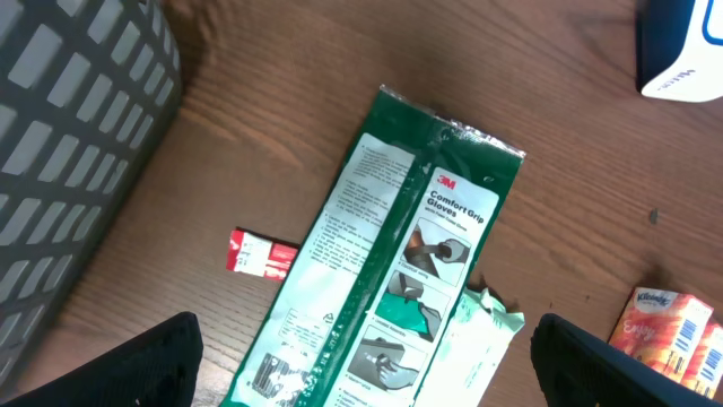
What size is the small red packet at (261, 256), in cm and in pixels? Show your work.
Actual size ≈ 5.2 cm
Endpoints: (229, 248), (291, 264)
Size in the image = √((291 - 229)² + (264 - 248)²) = 64 px
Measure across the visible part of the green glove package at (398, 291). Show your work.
Actual size ≈ 13.4 cm
Endpoints: (303, 244), (454, 319)
Size in the image = √((454 - 303)² + (319 - 244)²) = 169 px
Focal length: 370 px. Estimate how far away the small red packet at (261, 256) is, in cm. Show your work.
Depth = focal length × actual size / size in the image = 370 × 5.2 / 64 = 30.1 cm
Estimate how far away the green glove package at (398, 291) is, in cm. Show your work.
Depth = focal length × actual size / size in the image = 370 × 13.4 / 169 = 29.3 cm
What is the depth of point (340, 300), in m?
0.29
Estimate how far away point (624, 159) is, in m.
0.36
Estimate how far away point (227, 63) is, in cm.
32.5
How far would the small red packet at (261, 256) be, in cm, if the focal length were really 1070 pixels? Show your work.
Depth = focal length × actual size / size in the image = 1070 × 5.2 / 64 = 86.9 cm
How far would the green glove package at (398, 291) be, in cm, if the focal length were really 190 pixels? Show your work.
Depth = focal length × actual size / size in the image = 190 × 13.4 / 169 = 15.1 cm
